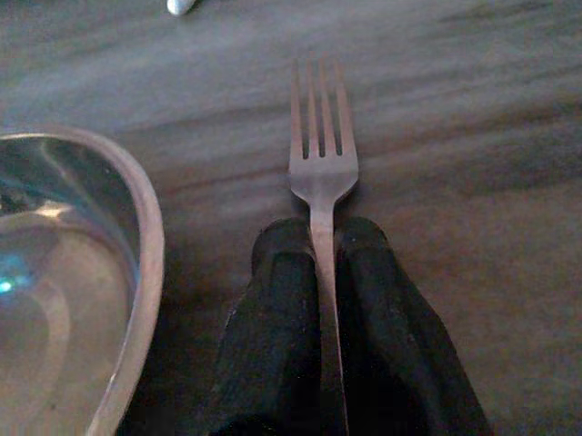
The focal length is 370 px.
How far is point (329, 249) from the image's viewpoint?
0.10m

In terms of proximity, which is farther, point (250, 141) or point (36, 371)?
point (250, 141)

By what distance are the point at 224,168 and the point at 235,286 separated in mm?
45

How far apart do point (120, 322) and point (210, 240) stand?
1.31 inches

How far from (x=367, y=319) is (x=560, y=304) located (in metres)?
0.06

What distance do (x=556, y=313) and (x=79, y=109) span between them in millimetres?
194

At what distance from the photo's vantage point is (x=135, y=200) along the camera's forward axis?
0.09 metres

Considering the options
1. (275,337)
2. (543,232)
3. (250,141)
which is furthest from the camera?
(250,141)

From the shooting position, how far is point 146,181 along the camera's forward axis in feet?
0.32

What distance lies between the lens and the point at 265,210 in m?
0.11

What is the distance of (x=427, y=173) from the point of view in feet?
0.38

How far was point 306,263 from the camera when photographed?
74mm

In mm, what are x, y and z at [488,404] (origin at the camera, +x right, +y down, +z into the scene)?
(42, 41, 79)

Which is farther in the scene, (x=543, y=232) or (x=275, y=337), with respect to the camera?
(x=543, y=232)

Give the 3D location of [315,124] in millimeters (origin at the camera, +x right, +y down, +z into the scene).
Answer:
(9, -31, 131)

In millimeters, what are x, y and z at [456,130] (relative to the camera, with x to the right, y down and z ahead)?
(55, -27, 122)

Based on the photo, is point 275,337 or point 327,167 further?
point 327,167

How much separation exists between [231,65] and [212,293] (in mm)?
109

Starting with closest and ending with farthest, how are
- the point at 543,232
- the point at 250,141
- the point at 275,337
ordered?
the point at 275,337, the point at 543,232, the point at 250,141

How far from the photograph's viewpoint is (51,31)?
0.23 m

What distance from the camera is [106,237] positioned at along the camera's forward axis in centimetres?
11.5

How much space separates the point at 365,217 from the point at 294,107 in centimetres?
5.2

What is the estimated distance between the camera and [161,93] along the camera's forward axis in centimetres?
16.4
